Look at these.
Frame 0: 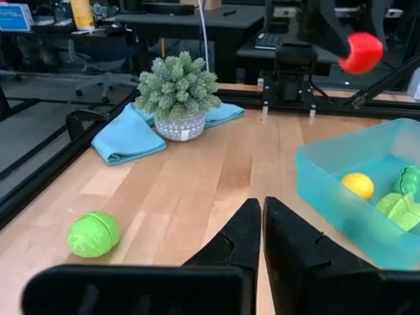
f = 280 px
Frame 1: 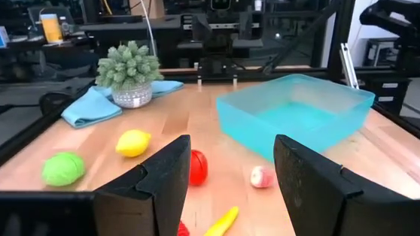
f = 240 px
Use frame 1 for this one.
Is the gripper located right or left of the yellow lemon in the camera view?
Right

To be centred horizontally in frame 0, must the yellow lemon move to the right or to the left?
Left

